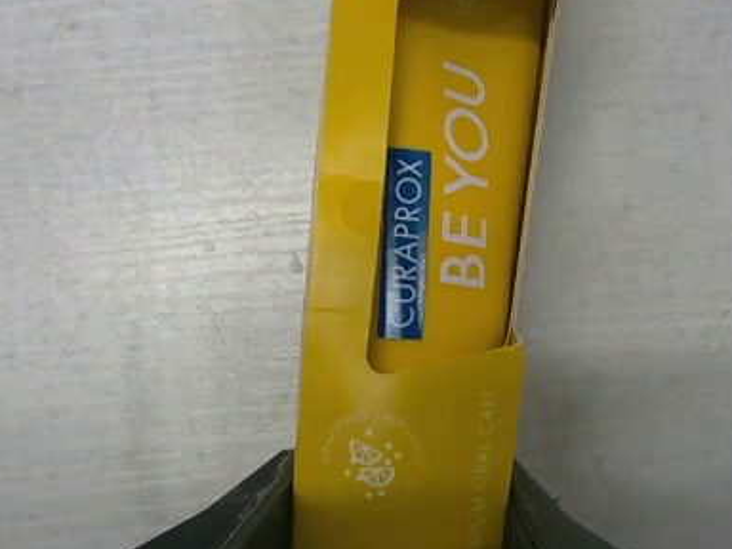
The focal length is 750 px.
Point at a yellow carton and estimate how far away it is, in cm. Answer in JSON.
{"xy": [445, 0], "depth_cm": 12.5}
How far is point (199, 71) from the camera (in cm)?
17.0
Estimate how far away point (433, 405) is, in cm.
12.4
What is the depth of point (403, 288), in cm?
12.5
